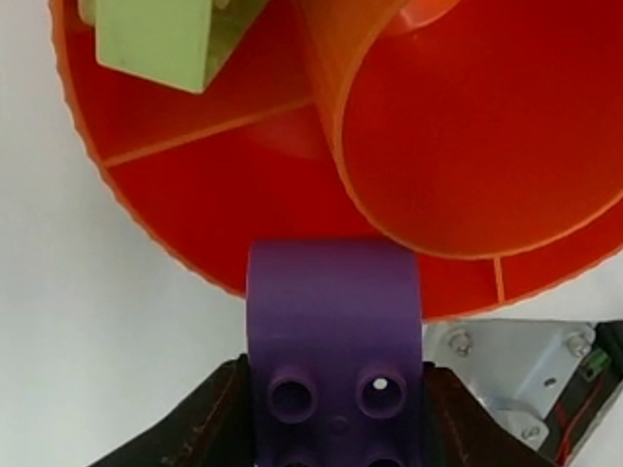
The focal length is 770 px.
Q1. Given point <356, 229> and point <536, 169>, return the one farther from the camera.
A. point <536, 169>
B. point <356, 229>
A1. B

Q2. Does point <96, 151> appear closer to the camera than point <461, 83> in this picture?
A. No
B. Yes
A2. B

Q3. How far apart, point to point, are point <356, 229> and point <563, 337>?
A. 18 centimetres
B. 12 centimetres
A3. A

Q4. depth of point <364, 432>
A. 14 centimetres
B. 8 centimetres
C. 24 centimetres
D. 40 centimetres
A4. A

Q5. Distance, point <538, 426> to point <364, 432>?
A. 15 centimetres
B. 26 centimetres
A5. B

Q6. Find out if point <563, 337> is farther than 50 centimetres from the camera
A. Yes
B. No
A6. B

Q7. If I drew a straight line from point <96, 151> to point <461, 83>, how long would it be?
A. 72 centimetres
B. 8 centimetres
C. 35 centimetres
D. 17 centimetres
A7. B

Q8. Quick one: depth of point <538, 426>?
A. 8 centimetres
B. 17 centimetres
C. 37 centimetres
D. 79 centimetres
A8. C

